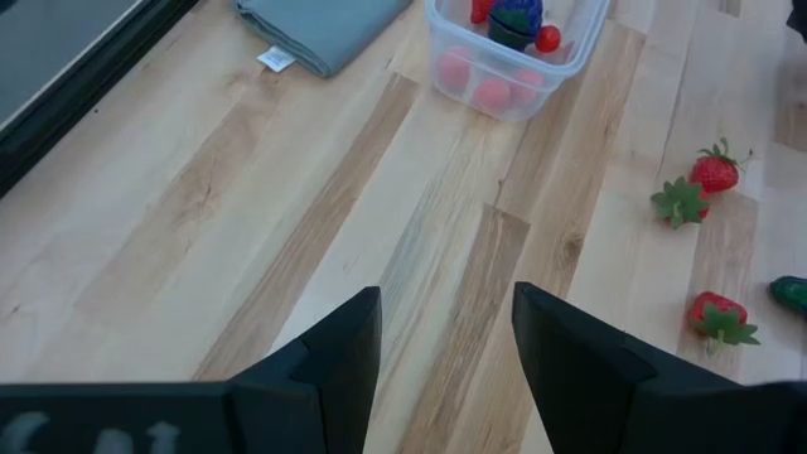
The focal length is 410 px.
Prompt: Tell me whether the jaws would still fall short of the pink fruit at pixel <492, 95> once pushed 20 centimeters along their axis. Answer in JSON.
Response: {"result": true}

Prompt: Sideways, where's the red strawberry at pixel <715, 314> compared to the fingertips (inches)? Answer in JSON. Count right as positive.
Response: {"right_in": 8.0}

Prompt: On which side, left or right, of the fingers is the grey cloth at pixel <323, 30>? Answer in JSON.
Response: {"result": "left"}

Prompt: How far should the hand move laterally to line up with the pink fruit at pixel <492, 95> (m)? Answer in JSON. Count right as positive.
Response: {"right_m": 0.057}

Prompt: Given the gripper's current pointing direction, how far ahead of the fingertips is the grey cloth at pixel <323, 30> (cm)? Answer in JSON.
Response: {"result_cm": 29.9}

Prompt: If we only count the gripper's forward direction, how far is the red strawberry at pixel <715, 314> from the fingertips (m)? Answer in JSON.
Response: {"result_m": 0.150}

